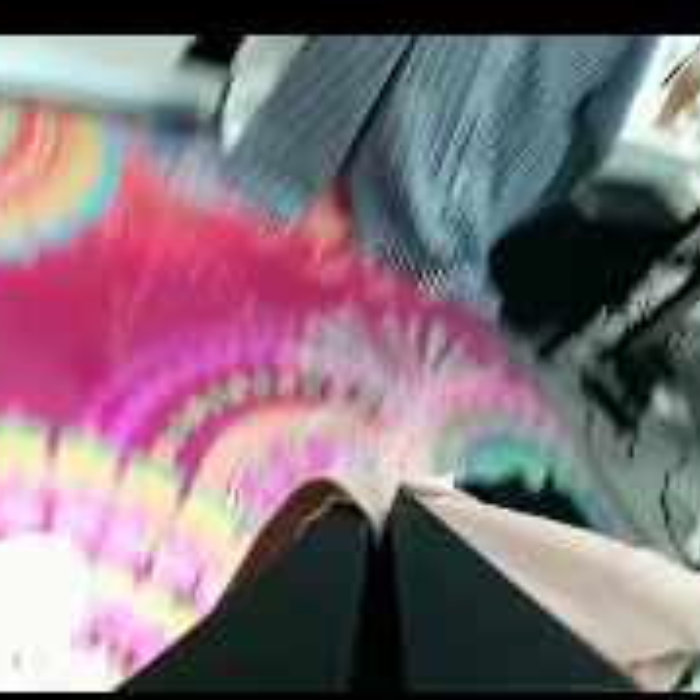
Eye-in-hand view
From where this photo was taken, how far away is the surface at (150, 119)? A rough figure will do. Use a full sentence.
The distance between the lens and the surface at (150, 119) is 111 centimeters.
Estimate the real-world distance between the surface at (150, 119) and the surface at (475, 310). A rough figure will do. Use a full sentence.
The direct distance between the surface at (150, 119) and the surface at (475, 310) works out to 49 centimeters.
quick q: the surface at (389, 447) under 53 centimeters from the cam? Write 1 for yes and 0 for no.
0
